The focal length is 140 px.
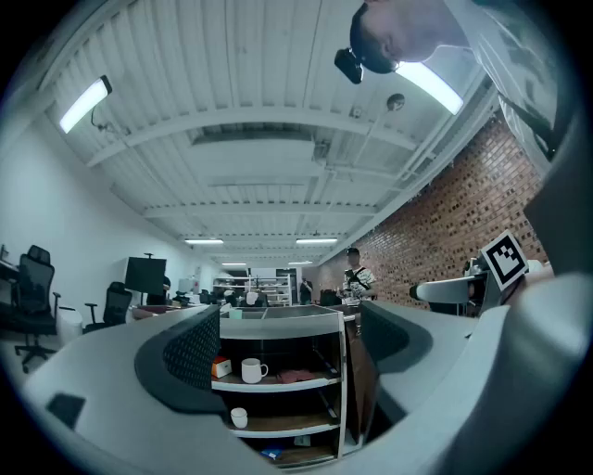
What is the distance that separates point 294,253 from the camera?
5.167 meters

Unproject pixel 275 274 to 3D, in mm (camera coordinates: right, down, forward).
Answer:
(-711, 1424, 5010)

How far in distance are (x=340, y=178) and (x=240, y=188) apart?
5.837 feet

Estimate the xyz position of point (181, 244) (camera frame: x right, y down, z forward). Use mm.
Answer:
(-4135, 322, 4246)

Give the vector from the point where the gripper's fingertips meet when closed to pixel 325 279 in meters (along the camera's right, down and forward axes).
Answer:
(1.346, 1.890, 5.787)

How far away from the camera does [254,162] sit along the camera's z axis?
61.34 inches

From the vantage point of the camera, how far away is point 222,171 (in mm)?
1615

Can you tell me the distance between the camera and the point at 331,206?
3.135 m

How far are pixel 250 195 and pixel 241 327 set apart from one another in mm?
2577

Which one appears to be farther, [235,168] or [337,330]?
[235,168]

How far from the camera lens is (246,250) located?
499.7 cm

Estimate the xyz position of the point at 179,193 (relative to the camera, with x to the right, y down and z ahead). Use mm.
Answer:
(-2375, -869, 2320)

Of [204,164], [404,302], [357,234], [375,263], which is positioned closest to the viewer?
[204,164]

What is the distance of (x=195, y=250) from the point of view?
4979mm

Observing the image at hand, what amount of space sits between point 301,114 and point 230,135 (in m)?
0.835

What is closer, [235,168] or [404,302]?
[235,168]

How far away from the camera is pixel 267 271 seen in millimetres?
5045

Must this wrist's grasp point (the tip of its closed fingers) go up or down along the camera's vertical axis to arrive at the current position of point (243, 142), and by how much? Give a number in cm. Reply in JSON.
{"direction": "up", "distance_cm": 106.3}

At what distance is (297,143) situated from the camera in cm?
136.2

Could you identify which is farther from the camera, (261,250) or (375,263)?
(261,250)

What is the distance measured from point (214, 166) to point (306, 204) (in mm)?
2014

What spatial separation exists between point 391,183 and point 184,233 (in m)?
5.855

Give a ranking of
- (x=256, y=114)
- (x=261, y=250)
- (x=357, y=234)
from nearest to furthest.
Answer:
(x=256, y=114), (x=357, y=234), (x=261, y=250)

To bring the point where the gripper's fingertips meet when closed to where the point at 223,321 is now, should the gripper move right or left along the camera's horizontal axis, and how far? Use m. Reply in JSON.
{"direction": "left", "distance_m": 0.288}

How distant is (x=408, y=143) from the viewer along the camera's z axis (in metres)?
1.405

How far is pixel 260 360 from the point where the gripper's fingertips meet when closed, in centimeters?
91.8

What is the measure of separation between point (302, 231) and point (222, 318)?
4.135 m
